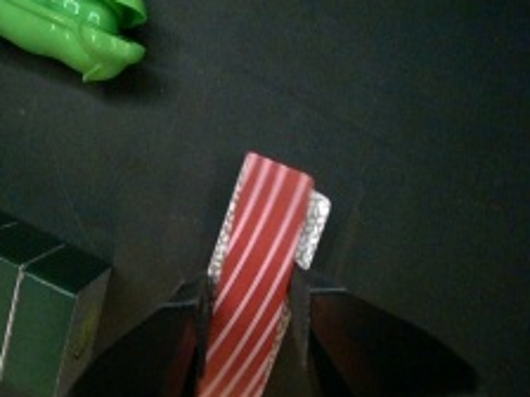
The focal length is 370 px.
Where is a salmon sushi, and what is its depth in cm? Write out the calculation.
Location: (256, 284)
Edge pixels: (208, 273), (284, 300)
Apparent size = sqrt((284 - 208)**2 + (300 - 273)**2) = 81 px
True size ~ 3.0 cm
Distance = focal length * true size / apparent size = 370 * 3.0 / 81 = 13.7 cm
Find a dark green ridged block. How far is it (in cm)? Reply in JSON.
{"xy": [10, 284], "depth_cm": 13.2}
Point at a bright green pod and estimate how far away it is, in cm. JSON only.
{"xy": [46, 8], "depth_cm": 12.9}
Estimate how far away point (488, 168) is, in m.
0.157
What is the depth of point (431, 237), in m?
0.161
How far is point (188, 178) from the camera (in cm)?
16.1
